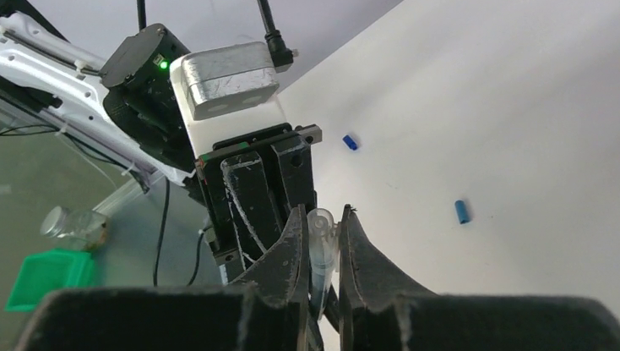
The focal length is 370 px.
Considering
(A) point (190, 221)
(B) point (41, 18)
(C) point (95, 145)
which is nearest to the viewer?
(B) point (41, 18)

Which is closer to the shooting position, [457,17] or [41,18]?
[41,18]

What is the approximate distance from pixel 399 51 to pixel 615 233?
0.468m

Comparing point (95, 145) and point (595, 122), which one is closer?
point (595, 122)

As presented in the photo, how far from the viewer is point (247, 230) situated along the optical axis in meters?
0.230

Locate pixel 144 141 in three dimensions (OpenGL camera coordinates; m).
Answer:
(-0.141, 0.029, -0.318)

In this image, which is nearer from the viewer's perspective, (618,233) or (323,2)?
(618,233)

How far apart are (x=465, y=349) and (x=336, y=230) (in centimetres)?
9.9

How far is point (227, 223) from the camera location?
0.232 meters

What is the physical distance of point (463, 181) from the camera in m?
0.492

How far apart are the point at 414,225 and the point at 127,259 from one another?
0.631 m

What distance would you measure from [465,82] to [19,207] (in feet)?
3.688

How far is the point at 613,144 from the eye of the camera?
41.3cm

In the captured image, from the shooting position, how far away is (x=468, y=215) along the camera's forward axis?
1.524 feet

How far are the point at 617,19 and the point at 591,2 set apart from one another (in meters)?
0.058

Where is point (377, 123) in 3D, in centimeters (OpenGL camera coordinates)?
(11.9, 8.9, -62.7)

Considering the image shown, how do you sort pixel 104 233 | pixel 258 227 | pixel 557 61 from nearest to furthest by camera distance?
pixel 258 227, pixel 557 61, pixel 104 233

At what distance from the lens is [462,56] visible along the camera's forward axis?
1.983 feet

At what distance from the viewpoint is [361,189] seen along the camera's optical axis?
57.6 centimetres

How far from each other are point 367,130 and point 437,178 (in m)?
0.165

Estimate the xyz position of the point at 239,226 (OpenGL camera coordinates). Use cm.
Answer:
(-4.4, -3.2, -23.0)

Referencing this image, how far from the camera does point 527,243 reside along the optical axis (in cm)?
41.0

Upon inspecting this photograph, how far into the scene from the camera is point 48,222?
2.736ft
